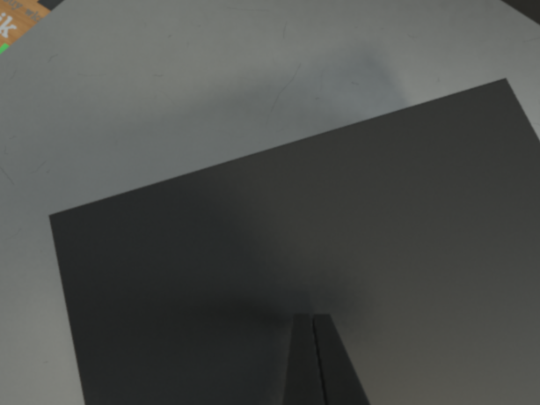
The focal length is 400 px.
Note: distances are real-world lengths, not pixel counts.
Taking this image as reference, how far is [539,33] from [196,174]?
0.269 metres

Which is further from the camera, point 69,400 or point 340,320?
point 69,400

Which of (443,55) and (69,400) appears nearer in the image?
(69,400)

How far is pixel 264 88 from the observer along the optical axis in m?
0.263

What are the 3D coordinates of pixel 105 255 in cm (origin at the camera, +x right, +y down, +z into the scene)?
(-6.3, 2.1, 15.4)

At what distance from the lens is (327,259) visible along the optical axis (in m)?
0.155

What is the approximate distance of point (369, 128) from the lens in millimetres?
169

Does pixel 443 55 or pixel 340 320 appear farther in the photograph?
pixel 443 55

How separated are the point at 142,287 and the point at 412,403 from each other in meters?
0.107

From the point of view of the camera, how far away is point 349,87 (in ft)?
0.866

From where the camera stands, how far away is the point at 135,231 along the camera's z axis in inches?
6.17

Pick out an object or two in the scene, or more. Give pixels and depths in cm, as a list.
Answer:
- box (339, 239): 15.7 cm

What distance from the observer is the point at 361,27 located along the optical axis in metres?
0.276

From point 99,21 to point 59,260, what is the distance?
19.4cm

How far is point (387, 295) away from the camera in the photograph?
15.2 centimetres

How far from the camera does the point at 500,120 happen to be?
171 mm

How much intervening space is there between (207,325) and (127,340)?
0.097 feet

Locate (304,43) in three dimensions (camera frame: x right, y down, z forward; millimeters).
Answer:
(24, -109, 272)
